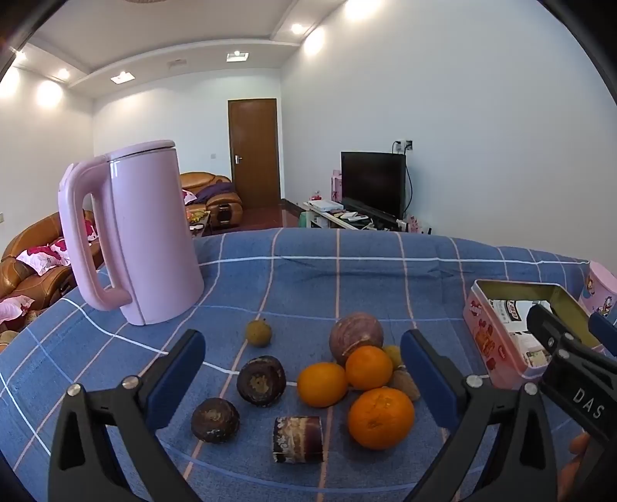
The tall pink kettle at (143, 236) sits 0.22 meters from the camera.
By my estimate, the cut dark chunk at (297, 438) is 0.11 meters from the camera.
Looking through the camera, pixel (149, 196) is about 0.21 meters away.
Measured from the camera, the closer of the round purple fruit at (357, 337) and the small green-brown fruit at (258, 332) is the round purple fruit.
From the viewpoint of this photo, pixel (145, 139) is 2.98 meters away.
By my estimate, pixel (230, 184) is 3.35 meters from the camera.
Pixel (377, 146) lies at roughly 1.71 meters from the camera.
